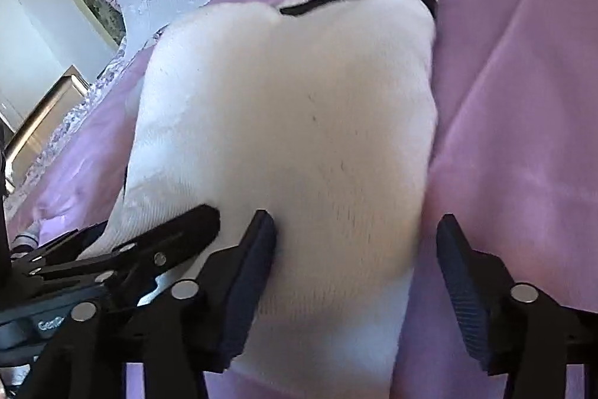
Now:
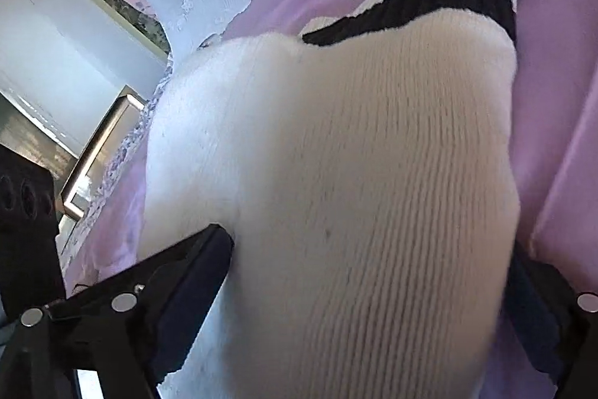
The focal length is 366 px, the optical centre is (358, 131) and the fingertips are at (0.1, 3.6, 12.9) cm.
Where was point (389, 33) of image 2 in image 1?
[349, 9]
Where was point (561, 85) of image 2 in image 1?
[468, 63]
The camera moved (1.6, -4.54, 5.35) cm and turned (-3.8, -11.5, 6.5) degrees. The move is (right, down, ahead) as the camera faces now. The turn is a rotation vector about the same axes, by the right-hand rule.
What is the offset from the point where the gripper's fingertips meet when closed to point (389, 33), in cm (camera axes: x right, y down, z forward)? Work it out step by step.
In image 1: (349, 9)
Lens distortion: too large to triangulate
Depth by eye ~ 13.7 cm
Right of the camera = (x - centre x) * depth / focal length = (389 - 358) * 13.7 / 366 = 1.2 cm
Down from the camera = (y - centre y) * depth / focal length = (33 - 131) * 13.7 / 366 = -3.7 cm
From the fingertips = (right, down, depth) - fingertips = (1.2, -3.7, 13.7) - (0.1, 3.6, 12.9) = (1.1, -7.3, 0.8) cm
If I closed now, would that point be between the fingertips? no
